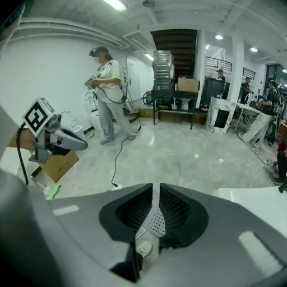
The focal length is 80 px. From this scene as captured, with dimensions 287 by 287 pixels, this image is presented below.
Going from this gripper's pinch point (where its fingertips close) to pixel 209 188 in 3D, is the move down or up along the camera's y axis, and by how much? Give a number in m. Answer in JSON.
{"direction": "down", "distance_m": 0.459}

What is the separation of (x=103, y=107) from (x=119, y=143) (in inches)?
27.43

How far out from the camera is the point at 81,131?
144.5 centimetres

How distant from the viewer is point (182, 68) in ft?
8.104

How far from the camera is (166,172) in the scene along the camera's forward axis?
3.180 feet

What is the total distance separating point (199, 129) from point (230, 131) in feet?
3.357

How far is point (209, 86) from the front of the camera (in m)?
1.541

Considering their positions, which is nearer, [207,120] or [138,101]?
[207,120]

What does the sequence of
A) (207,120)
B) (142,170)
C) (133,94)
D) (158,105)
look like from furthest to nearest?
1. (133,94)
2. (158,105)
3. (207,120)
4. (142,170)

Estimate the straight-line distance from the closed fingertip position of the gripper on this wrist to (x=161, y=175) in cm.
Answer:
92.1

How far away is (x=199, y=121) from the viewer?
1994 mm

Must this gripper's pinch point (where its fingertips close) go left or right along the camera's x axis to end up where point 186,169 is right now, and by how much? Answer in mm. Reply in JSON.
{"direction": "right", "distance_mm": 528}

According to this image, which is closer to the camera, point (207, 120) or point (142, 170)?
point (142, 170)

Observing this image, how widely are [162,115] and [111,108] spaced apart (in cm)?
154.6

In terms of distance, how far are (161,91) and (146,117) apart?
1.106 m

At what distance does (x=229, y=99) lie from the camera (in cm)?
127.4

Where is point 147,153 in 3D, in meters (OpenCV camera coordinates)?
(0.063, 0.151, 1.285)

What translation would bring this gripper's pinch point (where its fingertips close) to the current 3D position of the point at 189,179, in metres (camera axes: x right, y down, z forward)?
(0.507, 0.370, 0.734)

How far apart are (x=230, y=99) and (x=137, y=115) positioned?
2.664 meters

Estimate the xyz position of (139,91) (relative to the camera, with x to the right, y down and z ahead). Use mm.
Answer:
(-270, -2875, 4261)

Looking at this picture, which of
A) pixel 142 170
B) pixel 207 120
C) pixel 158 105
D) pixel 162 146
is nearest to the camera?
pixel 142 170

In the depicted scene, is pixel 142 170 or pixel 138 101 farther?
pixel 138 101

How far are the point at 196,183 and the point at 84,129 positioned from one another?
8.630 feet

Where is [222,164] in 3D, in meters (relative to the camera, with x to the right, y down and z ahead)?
(1.123, 0.325, 0.873)

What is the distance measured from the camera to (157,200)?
2.338 ft

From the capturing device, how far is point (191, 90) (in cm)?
162.4

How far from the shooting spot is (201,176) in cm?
83.1
